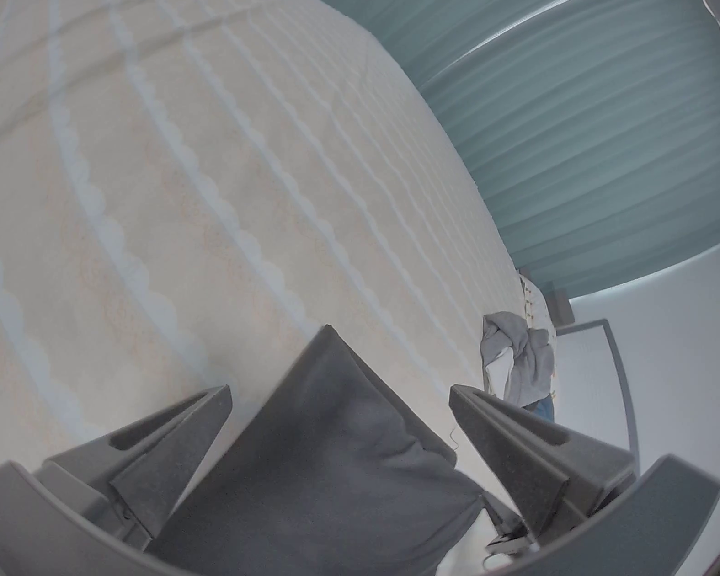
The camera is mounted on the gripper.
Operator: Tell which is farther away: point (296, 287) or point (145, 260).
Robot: point (296, 287)
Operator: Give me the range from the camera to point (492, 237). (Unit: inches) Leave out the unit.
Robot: 36
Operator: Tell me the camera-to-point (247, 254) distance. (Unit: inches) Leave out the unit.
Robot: 6
